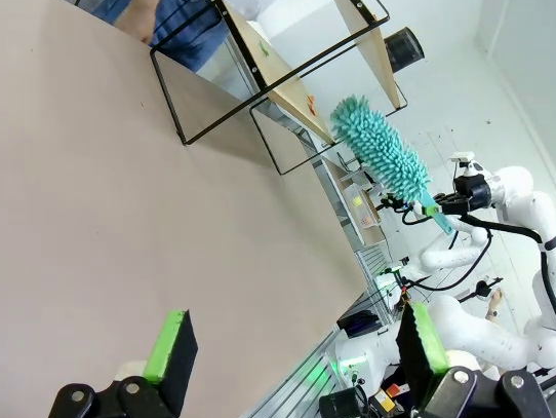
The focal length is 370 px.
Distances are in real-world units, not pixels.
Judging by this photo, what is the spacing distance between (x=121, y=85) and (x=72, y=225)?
258 millimetres

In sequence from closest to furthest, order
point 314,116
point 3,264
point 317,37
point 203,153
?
point 3,264 < point 203,153 < point 314,116 < point 317,37

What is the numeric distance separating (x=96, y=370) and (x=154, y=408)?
214mm

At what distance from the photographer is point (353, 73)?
3096mm

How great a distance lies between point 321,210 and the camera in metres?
1.136

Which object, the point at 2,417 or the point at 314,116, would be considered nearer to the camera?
the point at 2,417

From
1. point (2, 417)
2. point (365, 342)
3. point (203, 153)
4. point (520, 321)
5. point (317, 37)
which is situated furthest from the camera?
point (520, 321)

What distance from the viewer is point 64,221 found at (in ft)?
0.964

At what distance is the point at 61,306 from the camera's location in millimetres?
252

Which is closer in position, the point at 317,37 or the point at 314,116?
the point at 314,116

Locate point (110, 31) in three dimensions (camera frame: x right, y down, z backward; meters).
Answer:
(-0.268, -0.286, -0.508)

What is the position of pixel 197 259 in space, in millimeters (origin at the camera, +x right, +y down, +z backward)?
(-100, 62, -452)

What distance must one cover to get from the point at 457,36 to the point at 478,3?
19.65 inches

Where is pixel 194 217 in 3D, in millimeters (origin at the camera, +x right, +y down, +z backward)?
(-112, 11, -491)

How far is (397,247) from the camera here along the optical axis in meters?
3.729

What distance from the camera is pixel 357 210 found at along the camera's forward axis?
226.0 cm

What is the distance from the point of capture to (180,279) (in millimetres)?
404

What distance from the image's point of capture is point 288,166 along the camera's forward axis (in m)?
1.030

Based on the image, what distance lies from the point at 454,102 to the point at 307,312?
3.617m

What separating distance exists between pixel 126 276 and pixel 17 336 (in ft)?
0.448

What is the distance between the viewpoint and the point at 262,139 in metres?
0.938

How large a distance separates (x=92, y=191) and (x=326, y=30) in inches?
85.88

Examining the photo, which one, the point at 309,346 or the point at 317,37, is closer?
the point at 309,346
